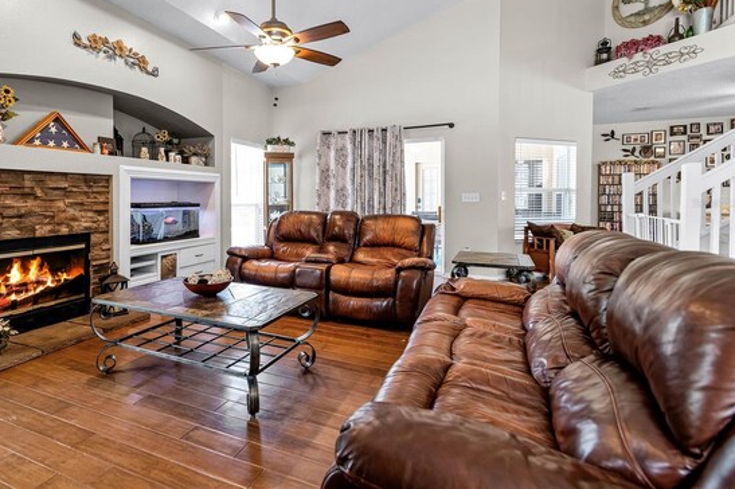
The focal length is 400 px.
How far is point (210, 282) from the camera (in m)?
2.768
